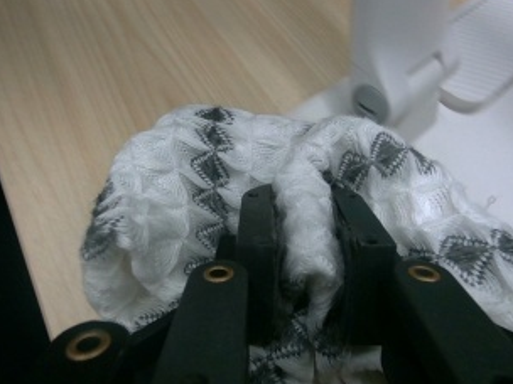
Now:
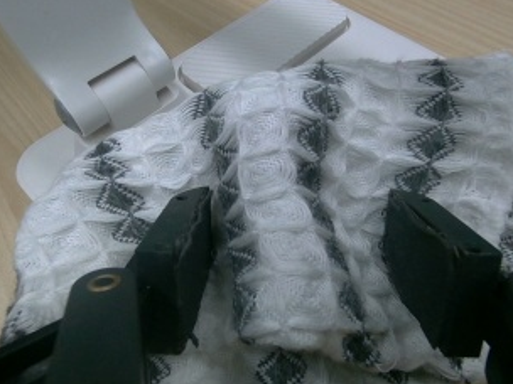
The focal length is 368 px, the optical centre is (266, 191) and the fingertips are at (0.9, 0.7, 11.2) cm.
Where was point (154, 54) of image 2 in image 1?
[452, 54]
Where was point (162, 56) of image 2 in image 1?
[456, 56]
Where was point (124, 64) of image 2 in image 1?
[429, 60]
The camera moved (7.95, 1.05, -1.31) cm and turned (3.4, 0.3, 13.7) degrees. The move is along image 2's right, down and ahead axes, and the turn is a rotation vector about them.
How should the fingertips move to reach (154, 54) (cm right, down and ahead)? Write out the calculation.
In image 1: (452, 54)
Lens distortion: small
Without the rotation = (452, 54) rotated by (-3.4, -0.3, -13.7) degrees = (411, 40)
Shift in x = 411 - 154 = 257 px
Pixels from centre = 411 - 266 = 145 px
Depth = (focal length * move right - pixels from centre * move ahead) / shift = (368 * 7.95 - 145 * (-1.31)) / 257 = (2925.6 - (-189.95)) / 257 = 3115.55 / 257 = 12.1 cm
Right of the camera = (x - centre x) * depth / focal length = (154 - 266) * 12.1 / 368 = -3.7 cm
Down from the camera = (y - centre y) * depth / focal length = (54 - 191) * 12.1 / 368 = -4.5 cm
Offset = (right, down, depth) - fingertips = (-3.7, -4.5, 12.1) - (0.9, 0.7, 11.2) = (-4.6, -5.2, 0.9) cm
Would the fingertips close on that exact spot? no
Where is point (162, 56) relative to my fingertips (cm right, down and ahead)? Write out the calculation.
In image 1: (456, 56)
Lens distortion: small
Without the rotation = (456, 56) rotated by (-3.4, -0.3, -13.7) degrees = (415, 41)
Shift in x = 415 - 162 = 253 px
Pixels from centre = 415 - 266 = 149 px
Depth = (focal length * move right - pixels from centre * move ahead) / shift = (368 * 7.95 - 149 * (-1.31)) / 253 = (2925.6 - (-195.19)) / 253 = 3120.79 / 253 = 12.3 cm
Right of the camera = (x - centre x) * depth / focal length = (162 - 266) * 12.3 / 368 = -3.5 cm
Down from the camera = (y - centre y) * depth / focal length = (56 - 191) * 12.3 / 368 = -4.5 cm
Offset = (right, down, depth) - fingertips = (-3.5, -4.5, 12.3) - (0.9, 0.7, 11.2) = (-4.4, -5.2, 1.1) cm
Would the fingertips close on that exact spot? no
